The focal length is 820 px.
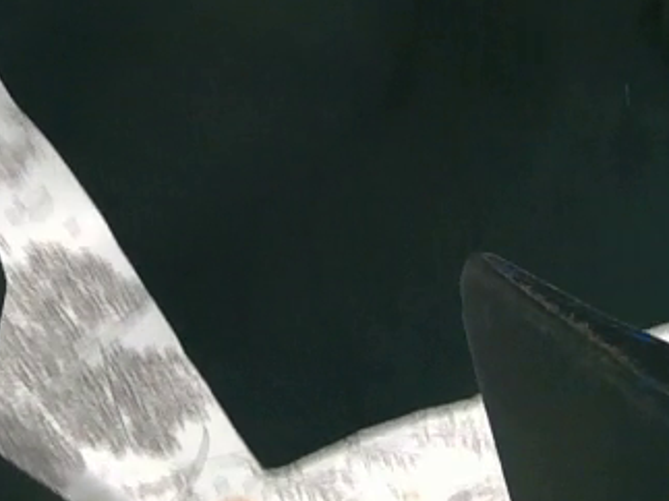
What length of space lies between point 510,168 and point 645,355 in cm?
17.8

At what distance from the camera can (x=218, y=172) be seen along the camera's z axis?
0.262 meters

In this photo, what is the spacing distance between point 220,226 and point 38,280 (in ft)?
0.224

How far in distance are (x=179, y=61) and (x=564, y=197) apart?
0.136 m

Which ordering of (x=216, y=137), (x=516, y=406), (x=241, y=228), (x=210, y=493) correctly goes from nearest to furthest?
1. (x=516, y=406)
2. (x=216, y=137)
3. (x=241, y=228)
4. (x=210, y=493)

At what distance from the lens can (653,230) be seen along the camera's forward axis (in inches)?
11.56

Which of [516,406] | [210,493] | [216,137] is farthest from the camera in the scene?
[210,493]

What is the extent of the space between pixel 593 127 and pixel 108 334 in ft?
0.594

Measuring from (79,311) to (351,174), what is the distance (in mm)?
109

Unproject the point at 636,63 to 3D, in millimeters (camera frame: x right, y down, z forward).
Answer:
(91, -57, 254)

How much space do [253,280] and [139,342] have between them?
5.0 cm

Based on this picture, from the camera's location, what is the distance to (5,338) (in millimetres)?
291

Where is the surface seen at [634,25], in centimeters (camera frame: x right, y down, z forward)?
(8.8, -6.7, 24.6)

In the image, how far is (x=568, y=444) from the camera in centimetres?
10.7

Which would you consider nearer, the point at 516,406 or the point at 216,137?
the point at 516,406

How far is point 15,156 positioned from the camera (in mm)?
251

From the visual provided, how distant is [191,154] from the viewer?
0.842 ft

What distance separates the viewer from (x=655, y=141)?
273 mm

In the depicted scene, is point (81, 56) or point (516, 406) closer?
point (516, 406)

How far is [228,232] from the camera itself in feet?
0.903

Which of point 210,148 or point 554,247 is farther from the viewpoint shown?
point 554,247

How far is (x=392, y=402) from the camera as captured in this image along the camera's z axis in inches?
12.83

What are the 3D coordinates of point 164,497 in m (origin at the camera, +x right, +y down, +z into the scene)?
(-0.072, 0.103, 0.344)
